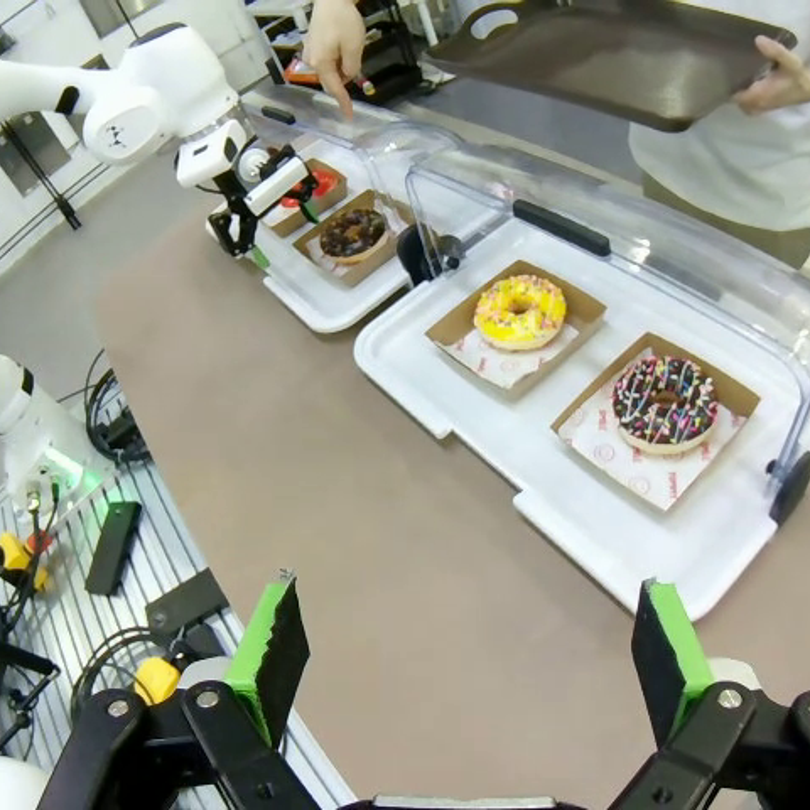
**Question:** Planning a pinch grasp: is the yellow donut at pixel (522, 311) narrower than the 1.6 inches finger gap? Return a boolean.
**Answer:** false

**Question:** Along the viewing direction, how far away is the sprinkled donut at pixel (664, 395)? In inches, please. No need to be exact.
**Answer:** 20 inches

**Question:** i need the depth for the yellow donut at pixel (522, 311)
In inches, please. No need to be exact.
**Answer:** 25 inches

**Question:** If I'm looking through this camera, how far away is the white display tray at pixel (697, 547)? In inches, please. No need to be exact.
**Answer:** 18 inches

